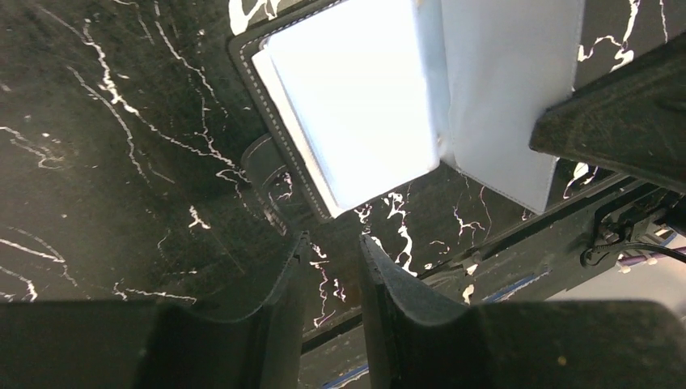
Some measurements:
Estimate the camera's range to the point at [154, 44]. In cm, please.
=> 12.5 cm.
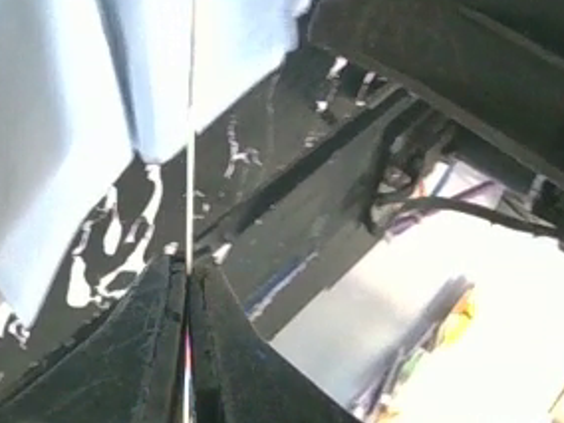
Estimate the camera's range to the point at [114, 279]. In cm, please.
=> 28.7 cm.
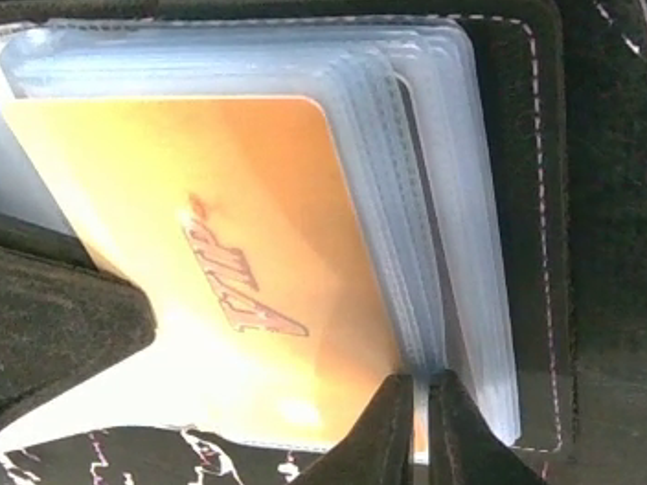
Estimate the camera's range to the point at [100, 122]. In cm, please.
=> 12.5 cm.
